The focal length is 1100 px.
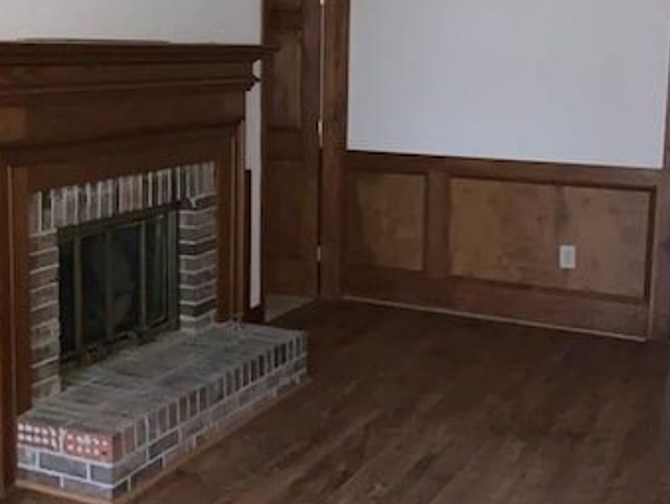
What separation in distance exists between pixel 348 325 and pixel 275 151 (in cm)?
111

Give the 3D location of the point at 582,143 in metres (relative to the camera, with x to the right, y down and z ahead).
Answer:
(1.21, -0.54, 5.47)

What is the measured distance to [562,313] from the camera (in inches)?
223

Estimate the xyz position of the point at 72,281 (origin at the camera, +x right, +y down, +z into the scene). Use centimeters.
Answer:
(-93, 11, 383)

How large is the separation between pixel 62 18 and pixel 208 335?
1435mm

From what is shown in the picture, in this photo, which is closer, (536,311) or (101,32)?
(101,32)

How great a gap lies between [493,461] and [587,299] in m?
1.93

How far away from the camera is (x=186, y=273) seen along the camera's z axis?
14.6 ft

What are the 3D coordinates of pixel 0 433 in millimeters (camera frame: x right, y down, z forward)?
(-1044, 569, 3401)

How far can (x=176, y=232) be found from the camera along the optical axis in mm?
4406

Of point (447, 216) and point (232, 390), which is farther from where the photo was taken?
point (447, 216)

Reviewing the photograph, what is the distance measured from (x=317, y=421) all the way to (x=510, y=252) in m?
1.96

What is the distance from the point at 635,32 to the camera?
526cm

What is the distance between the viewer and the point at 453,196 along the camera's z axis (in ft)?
19.1

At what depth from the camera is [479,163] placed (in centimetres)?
569

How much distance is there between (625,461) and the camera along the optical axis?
3.92 m

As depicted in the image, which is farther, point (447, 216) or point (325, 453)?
point (447, 216)

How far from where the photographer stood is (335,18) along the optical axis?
229 inches

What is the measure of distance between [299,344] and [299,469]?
34.0 inches

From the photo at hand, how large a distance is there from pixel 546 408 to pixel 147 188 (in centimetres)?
180

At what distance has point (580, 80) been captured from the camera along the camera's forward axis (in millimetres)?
5417
